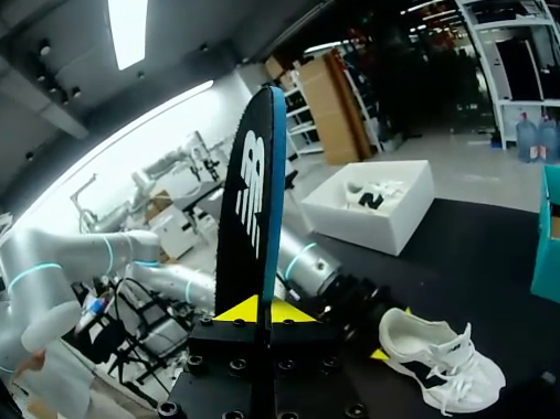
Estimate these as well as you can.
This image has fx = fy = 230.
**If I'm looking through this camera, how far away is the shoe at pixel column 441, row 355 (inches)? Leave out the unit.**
10.1

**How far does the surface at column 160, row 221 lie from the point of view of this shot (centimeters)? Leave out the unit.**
363.0

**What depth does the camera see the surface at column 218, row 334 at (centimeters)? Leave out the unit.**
7.5

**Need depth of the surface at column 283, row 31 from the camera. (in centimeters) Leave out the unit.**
362.4

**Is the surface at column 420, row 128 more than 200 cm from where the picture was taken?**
yep

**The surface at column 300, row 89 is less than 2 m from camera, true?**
nope

